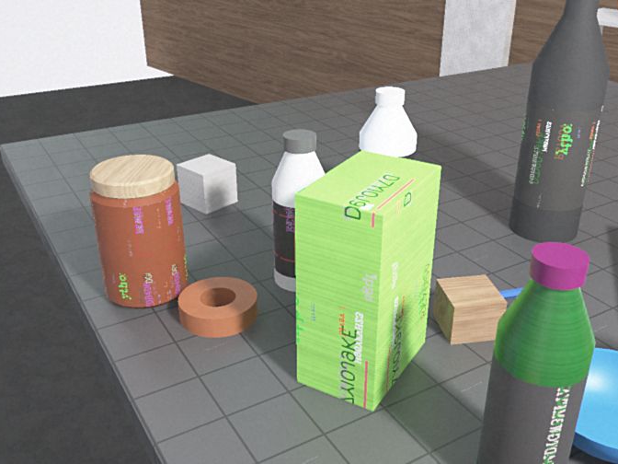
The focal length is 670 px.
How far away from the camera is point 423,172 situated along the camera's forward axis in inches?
18.99

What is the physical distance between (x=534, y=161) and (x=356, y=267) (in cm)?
34.0

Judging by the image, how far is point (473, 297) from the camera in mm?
562

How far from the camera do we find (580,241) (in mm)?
732

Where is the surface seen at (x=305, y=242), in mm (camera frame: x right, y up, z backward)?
(-2, -7, -462)

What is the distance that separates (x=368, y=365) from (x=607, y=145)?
71.4cm

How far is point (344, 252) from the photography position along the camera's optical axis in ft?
1.470

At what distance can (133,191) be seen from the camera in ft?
1.843

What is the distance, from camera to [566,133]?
670 millimetres

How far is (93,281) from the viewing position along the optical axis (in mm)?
661

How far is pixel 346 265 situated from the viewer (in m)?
0.452

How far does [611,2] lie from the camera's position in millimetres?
2543

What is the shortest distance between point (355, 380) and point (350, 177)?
149mm

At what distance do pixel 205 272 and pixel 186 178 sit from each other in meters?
0.167

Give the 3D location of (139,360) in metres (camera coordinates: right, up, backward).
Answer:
(-0.139, -0.105, -0.550)

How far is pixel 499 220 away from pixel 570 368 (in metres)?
0.438

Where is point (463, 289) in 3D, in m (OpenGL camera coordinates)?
(0.133, -0.050, -0.573)
